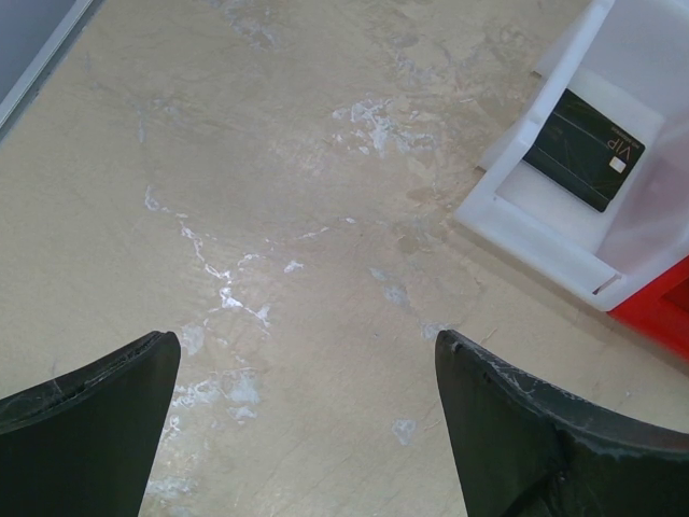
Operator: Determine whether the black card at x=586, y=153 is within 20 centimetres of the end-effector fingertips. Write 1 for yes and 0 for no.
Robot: 0
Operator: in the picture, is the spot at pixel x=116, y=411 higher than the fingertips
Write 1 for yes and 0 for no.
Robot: 0
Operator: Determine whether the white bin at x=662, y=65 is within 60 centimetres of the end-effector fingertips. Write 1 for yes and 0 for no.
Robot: 1
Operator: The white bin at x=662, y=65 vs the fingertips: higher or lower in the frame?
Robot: higher
